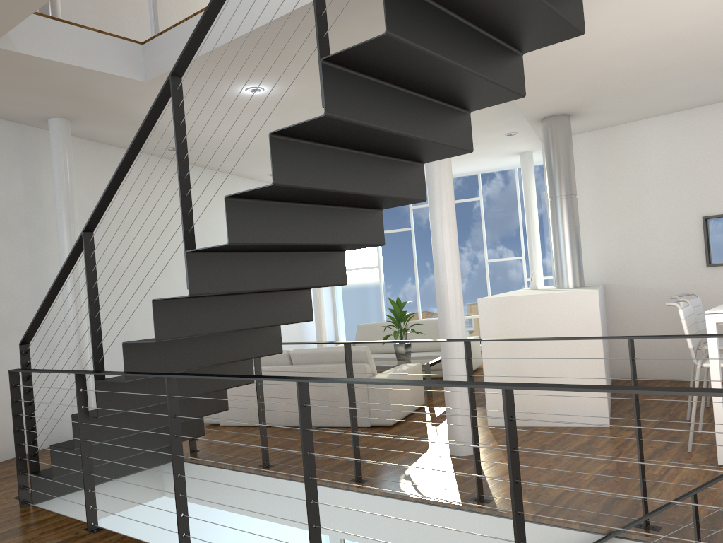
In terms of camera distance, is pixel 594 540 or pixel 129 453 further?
pixel 129 453

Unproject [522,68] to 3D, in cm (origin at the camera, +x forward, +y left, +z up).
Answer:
(243, -63, 85)

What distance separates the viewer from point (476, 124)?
229 inches

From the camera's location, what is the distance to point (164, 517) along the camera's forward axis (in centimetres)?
563

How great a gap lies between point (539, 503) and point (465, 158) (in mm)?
5395

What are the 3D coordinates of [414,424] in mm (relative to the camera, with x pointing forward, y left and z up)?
(4366, -367, -952)

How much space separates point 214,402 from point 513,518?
95.1 inches

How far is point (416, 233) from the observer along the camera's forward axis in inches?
351

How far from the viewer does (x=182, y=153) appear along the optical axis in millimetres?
2354

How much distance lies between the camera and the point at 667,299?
17.2 ft

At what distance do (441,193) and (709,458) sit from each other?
190 centimetres

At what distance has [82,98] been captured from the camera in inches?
166

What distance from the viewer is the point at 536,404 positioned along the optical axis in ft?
13.1

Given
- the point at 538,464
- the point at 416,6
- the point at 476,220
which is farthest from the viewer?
the point at 476,220

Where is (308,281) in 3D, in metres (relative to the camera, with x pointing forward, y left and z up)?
(2.84, 0.24, 0.03)

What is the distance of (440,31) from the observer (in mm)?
1948

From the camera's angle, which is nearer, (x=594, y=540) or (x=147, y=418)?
(x=594, y=540)

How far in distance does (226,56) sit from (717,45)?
2.86 metres

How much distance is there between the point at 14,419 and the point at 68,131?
235 cm

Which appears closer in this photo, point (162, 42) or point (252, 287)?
point (252, 287)

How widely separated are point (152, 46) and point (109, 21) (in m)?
2.05

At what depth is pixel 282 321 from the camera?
303cm

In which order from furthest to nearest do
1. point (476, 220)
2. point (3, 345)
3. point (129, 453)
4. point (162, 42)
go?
point (476, 220) → point (3, 345) → point (162, 42) → point (129, 453)
